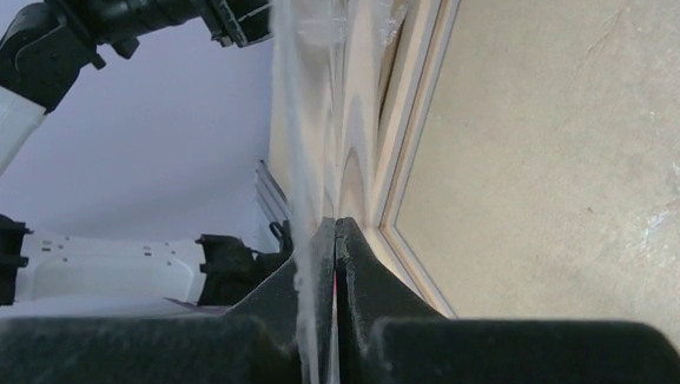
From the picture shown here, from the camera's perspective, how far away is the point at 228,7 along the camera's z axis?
38.9 cm

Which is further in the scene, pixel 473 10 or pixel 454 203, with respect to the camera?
pixel 454 203

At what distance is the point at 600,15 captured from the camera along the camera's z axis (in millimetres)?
259

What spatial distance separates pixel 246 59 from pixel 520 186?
629 millimetres

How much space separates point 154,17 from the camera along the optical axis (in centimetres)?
40.9

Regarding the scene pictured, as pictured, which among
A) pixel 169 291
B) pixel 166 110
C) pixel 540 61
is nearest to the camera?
pixel 540 61

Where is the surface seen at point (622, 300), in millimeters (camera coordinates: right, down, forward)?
(143, 55, 260)

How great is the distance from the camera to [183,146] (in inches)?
34.25

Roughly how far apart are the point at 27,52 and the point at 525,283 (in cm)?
41.9

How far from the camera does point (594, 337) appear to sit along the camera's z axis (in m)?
0.033

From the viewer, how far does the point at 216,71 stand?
0.837 m

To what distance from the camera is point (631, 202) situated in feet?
0.827

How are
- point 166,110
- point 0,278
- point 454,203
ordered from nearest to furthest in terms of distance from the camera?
point 454,203 < point 0,278 < point 166,110

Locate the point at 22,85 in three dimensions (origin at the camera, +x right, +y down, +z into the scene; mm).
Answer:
(-268, -90, 426)

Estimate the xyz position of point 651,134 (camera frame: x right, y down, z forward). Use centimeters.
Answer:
(14.7, -2.7, 24.0)

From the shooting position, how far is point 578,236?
0.930 feet

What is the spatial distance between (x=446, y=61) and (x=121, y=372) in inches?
15.13

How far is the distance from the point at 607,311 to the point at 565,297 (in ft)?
0.092

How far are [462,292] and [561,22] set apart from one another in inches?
8.01

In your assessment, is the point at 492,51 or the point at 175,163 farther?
the point at 175,163

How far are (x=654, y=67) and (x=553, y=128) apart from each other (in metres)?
0.068

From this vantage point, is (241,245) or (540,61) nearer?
(540,61)

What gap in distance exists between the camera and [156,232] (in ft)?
3.014
